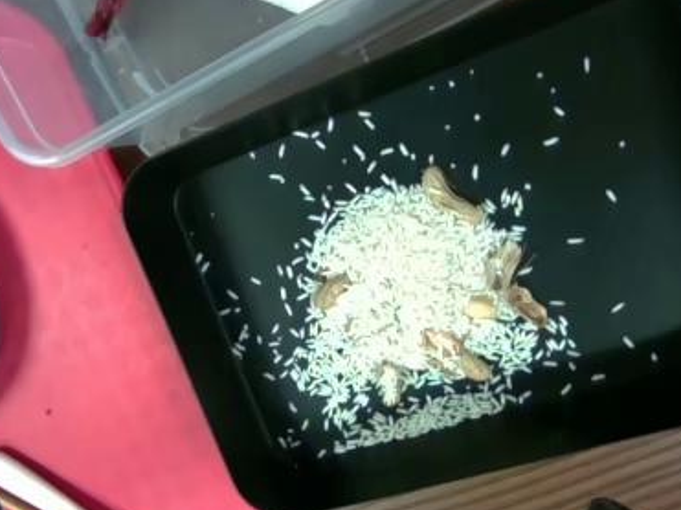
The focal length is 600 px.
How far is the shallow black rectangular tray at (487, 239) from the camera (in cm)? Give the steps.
Actual span ≈ 19.3 cm
Opposite edges: (439, 35), (540, 458)
Span in the image = √((540 - 439)² + (458 - 35)²) = 435 px
Distance = focal length · actual span / span in the image = 600 · 19.3 / 435 = 26.6 cm
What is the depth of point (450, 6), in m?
0.26
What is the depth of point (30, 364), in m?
0.35
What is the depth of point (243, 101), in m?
0.28
